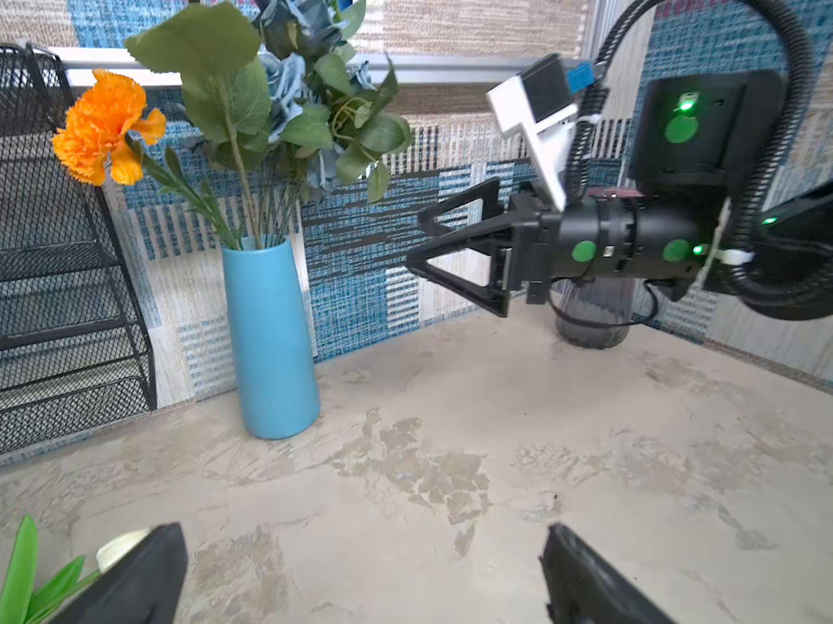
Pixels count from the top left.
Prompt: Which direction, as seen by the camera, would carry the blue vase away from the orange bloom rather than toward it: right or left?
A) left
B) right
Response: B)

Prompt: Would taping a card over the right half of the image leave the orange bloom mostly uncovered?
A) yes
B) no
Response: A)

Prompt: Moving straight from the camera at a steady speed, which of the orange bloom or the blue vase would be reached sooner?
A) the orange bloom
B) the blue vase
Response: A)

